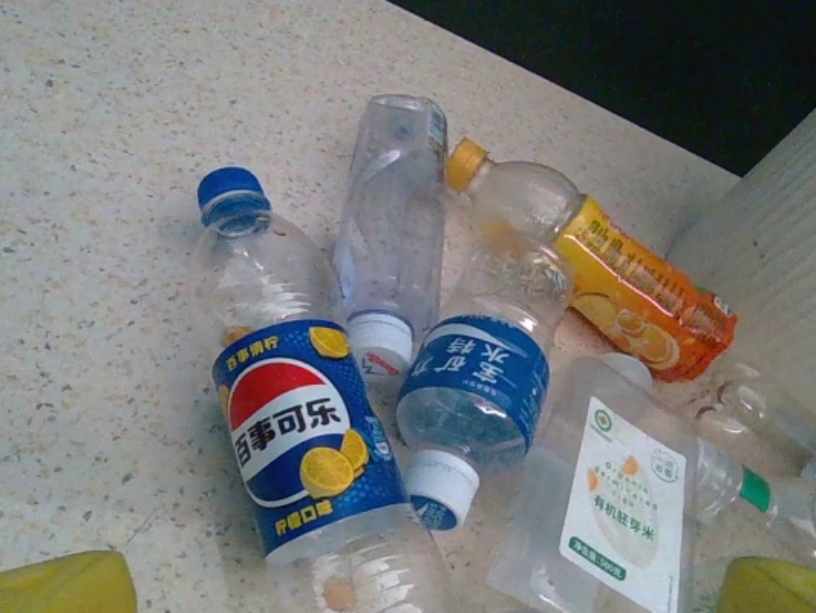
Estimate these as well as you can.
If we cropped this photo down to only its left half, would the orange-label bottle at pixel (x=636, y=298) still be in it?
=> no
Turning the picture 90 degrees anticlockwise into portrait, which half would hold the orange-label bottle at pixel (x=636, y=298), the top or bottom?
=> top
